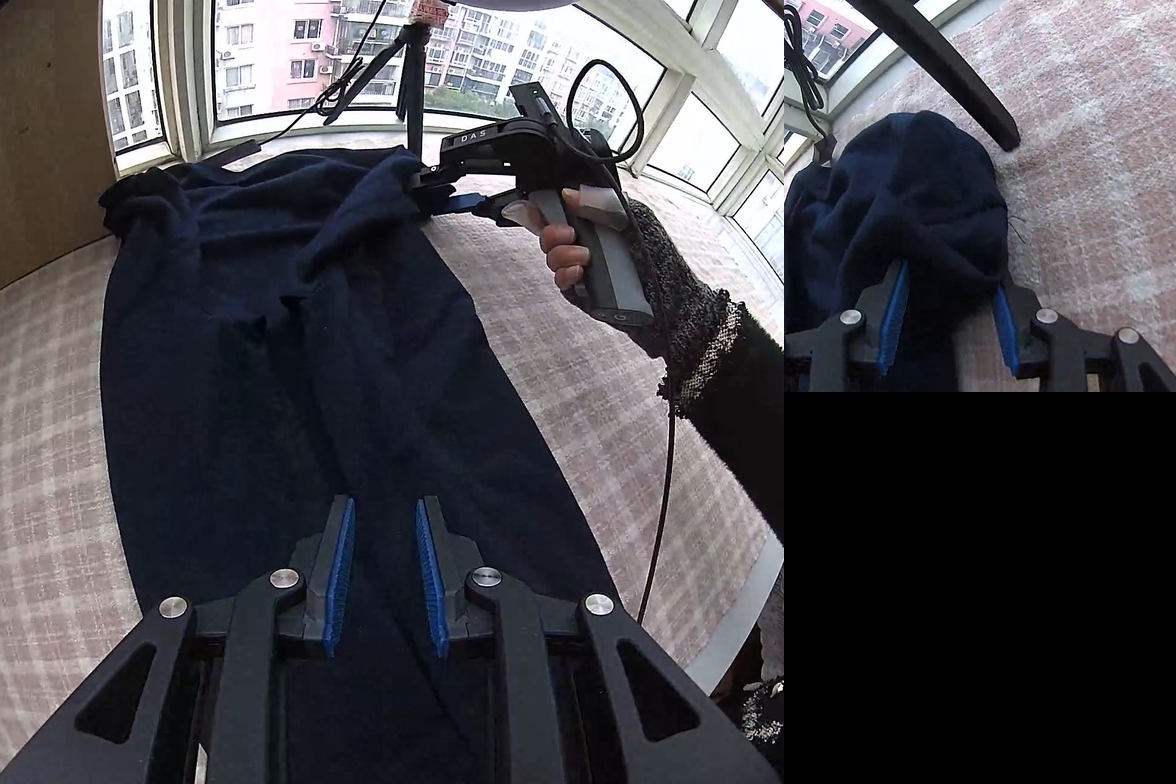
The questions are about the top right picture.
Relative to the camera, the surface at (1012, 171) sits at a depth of sixteen centimetres.
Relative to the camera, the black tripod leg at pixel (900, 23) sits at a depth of eleven centimetres.
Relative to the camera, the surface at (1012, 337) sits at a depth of eight centimetres.
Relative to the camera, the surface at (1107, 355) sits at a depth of seven centimetres.
